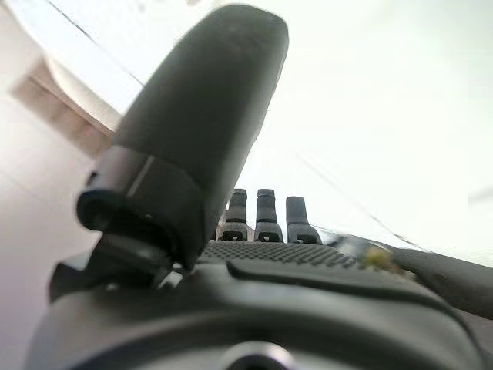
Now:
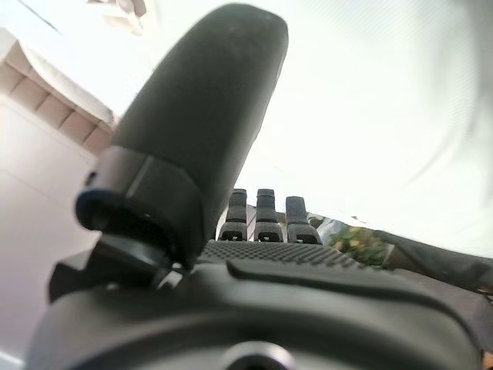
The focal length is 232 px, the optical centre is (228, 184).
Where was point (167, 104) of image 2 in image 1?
on the gripper
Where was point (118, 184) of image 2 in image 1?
on the gripper
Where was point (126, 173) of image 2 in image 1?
on the gripper
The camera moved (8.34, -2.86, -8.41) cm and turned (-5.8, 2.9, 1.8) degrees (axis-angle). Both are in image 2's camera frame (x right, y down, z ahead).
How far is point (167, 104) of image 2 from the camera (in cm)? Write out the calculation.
Same point in image 1: it moves with the camera, so can't triangulate
Estimated depth ≈ 6.1 cm
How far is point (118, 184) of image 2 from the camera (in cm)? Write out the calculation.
Same point in image 1: it moves with the camera, so can't triangulate
Estimated depth ≈ 5.1 cm
